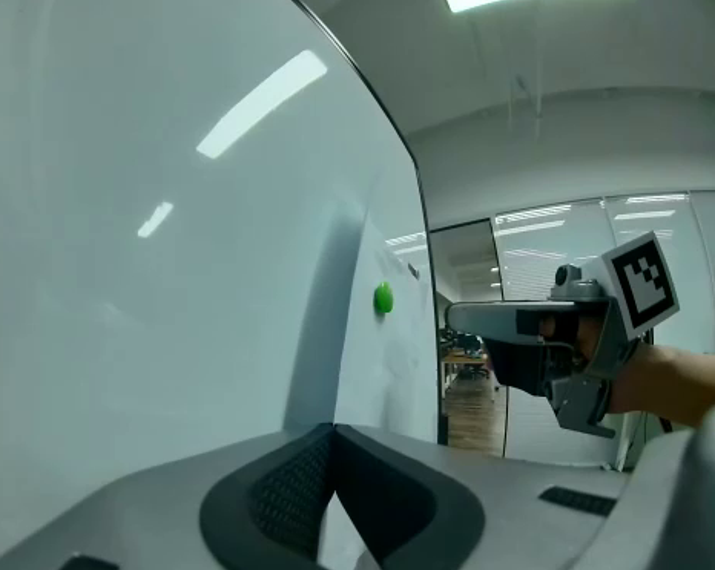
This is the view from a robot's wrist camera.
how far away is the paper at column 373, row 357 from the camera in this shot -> 191 millimeters
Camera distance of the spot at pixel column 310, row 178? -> 149 millimeters
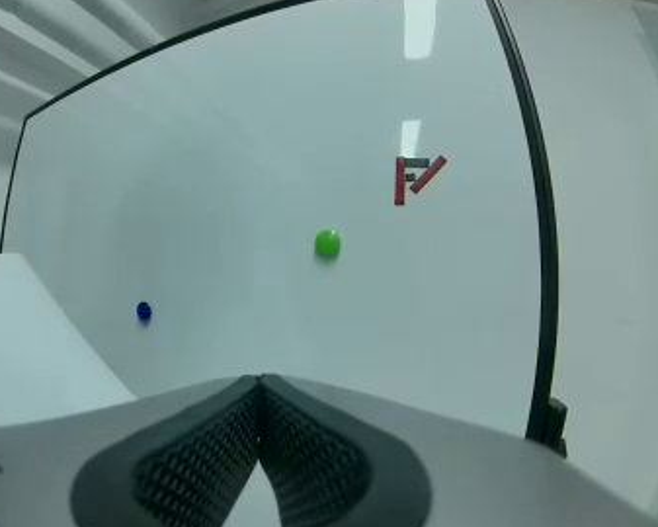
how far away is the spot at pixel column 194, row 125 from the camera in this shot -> 396 millimeters
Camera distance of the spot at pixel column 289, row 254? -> 360 millimeters
